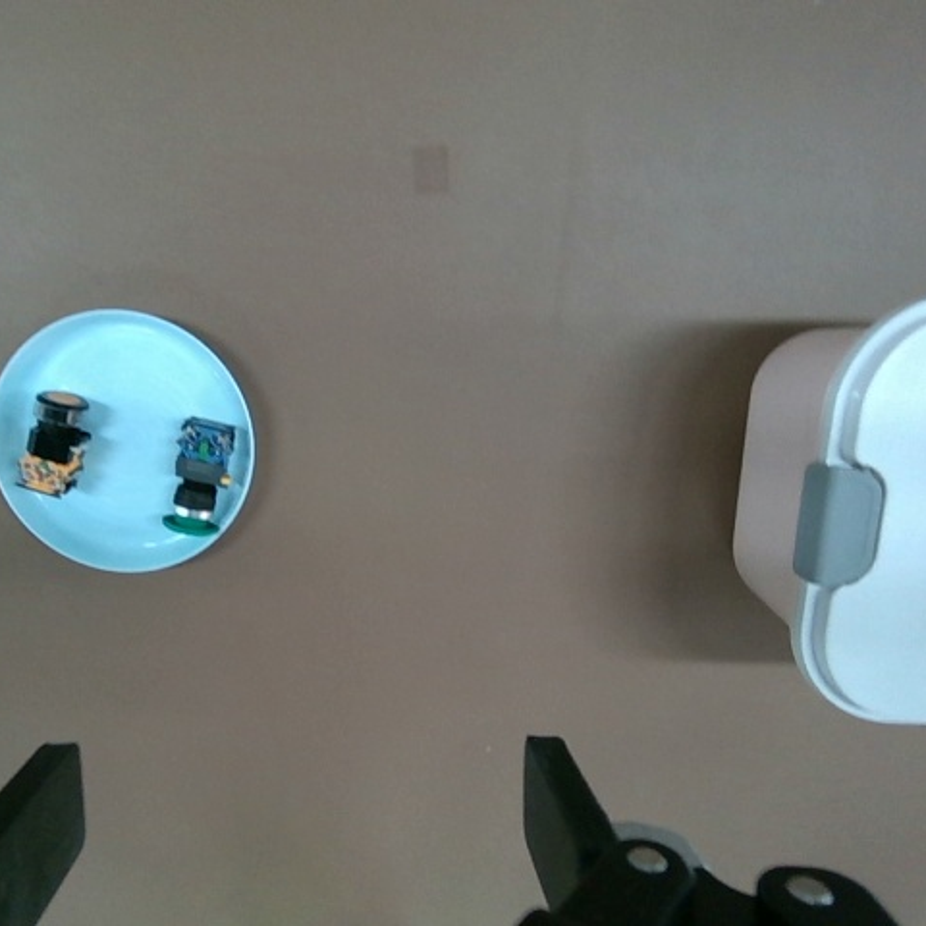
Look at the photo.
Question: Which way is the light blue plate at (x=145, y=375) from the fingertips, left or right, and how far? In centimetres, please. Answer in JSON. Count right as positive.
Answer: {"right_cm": -13.7}

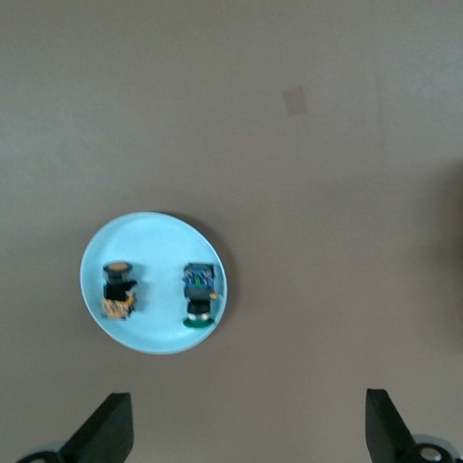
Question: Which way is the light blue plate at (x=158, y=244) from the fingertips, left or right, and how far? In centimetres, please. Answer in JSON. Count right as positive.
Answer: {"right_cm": -13.9}

